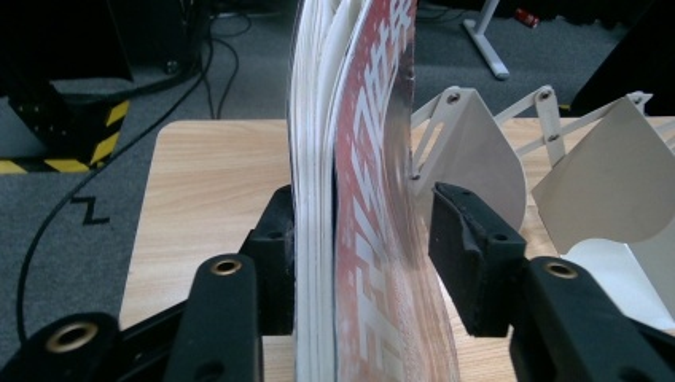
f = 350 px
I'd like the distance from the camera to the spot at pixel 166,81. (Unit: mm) About 1295mm
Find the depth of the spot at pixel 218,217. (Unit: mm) About 331mm
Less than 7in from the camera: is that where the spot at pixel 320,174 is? Yep
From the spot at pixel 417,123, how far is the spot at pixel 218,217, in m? About 0.203m
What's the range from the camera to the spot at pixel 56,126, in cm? About 108.2cm
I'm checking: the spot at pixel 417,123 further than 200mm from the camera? Yep
